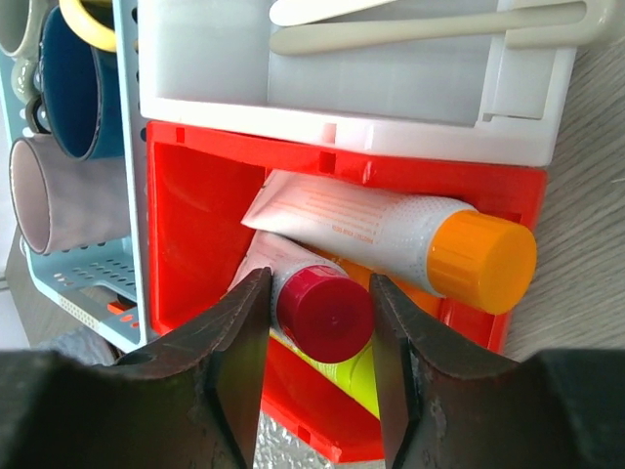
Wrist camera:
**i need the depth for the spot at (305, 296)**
12.9 centimeters

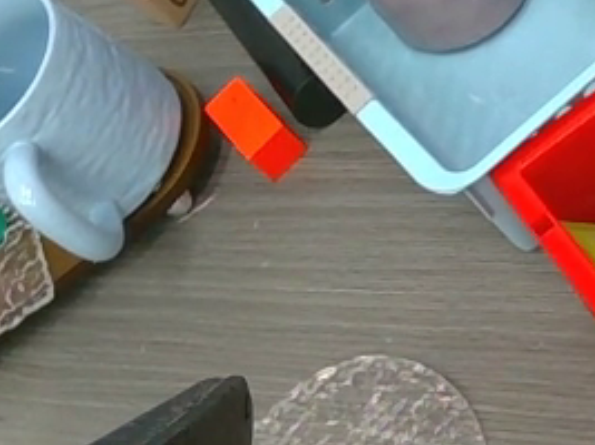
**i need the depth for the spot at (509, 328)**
41.2 centimeters

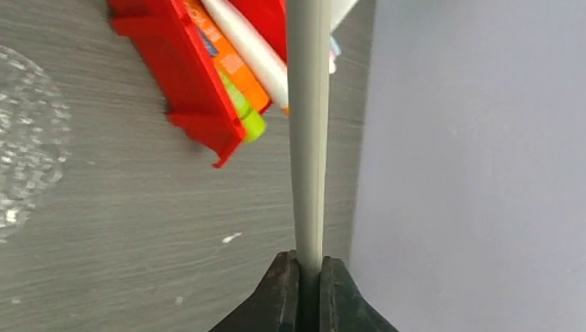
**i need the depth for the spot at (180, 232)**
47.9 centimeters

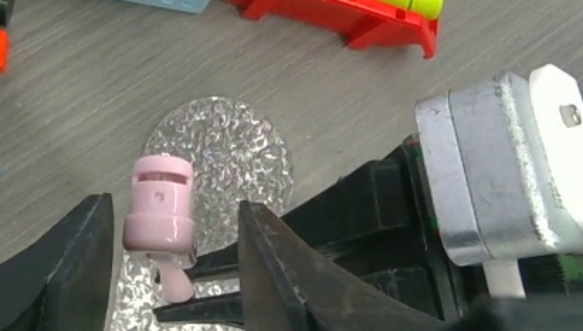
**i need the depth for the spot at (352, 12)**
45.1 centimeters

